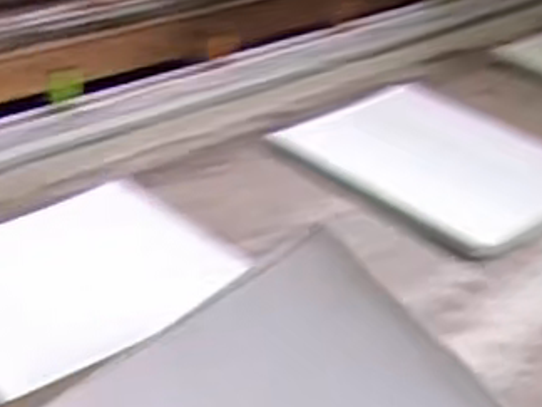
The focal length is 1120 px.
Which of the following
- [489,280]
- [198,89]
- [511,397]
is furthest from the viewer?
[198,89]

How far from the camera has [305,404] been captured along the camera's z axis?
0.407 metres

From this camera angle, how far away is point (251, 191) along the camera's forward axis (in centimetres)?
100.4

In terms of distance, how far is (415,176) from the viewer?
1.062 metres

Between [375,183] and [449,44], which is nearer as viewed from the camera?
[375,183]

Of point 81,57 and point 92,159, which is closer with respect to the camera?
point 92,159

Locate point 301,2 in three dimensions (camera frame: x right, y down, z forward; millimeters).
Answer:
(43, -282, 1570)

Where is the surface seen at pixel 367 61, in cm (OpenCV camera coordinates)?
(10.8, -16.0, 125.3)

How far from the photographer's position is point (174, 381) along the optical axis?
402mm

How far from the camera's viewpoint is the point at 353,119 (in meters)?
1.131

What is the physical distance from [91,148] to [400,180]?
288 millimetres

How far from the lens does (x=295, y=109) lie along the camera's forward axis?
3.779ft

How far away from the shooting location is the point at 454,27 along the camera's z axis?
137.6 cm

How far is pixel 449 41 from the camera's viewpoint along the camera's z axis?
1.341 metres

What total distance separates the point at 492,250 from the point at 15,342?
1.259 ft

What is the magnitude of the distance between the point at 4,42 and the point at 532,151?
67.7 centimetres

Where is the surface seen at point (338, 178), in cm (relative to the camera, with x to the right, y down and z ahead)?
(6.4, -2.4, 106.2)

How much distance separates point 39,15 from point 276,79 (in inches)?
15.30

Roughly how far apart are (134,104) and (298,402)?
71.2 cm

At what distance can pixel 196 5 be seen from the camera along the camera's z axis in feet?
5.003

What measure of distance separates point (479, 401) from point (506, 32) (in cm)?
103.6

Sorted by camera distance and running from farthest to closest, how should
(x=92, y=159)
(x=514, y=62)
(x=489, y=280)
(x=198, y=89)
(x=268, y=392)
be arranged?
1. (x=514, y=62)
2. (x=198, y=89)
3. (x=92, y=159)
4. (x=489, y=280)
5. (x=268, y=392)

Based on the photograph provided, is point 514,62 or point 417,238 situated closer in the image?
point 417,238
